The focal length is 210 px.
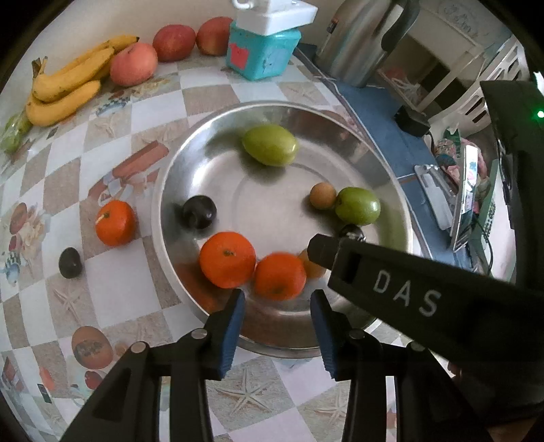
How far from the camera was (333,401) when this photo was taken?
146 mm

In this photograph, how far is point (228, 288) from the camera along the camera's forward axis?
0.150 meters

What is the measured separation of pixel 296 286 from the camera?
14.0 cm

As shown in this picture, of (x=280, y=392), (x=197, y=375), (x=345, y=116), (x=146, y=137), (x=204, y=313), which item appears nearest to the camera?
(x=197, y=375)

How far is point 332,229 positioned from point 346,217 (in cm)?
2.3

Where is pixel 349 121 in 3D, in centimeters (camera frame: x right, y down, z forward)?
(10.4, -16.7, 24.9)

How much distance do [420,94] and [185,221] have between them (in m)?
0.592

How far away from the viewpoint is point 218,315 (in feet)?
0.293

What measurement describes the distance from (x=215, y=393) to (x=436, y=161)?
1.646 feet

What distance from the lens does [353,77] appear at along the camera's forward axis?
0.287 meters

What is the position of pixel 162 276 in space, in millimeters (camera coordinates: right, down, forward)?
(-89, 29, 145)

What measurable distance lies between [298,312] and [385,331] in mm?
103

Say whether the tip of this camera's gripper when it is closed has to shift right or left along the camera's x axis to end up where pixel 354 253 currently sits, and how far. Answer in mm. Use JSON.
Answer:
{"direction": "right", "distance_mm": 23}

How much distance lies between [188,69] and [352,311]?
0.369 m

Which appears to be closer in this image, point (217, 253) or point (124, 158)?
point (217, 253)

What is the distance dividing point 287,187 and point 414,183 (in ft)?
0.687

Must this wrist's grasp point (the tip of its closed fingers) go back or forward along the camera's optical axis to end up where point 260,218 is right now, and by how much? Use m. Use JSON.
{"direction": "forward", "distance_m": 0.048}

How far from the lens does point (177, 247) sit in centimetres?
13.4

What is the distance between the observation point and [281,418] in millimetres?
133

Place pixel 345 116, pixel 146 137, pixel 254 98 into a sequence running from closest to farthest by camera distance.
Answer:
pixel 146 137
pixel 254 98
pixel 345 116

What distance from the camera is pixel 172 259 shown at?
4.86 inches

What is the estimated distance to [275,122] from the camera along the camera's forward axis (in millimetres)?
192

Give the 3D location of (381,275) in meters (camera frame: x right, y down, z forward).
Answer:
(0.027, 0.009, 0.048)

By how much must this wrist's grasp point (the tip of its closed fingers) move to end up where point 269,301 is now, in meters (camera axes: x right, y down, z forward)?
(-0.005, 0.014, 0.030)

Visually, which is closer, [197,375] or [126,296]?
[197,375]

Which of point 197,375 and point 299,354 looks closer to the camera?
point 197,375

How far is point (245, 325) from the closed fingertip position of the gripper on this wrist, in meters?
0.031
